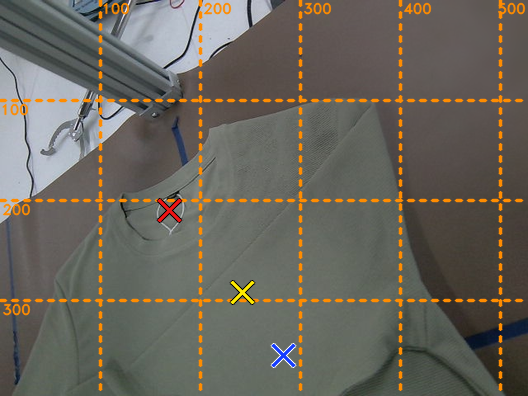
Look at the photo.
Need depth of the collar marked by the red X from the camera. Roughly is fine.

~480 mm

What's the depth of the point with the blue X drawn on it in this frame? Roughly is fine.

~365 mm

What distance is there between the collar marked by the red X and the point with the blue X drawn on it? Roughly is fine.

~224 mm

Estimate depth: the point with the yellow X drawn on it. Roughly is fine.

~403 mm

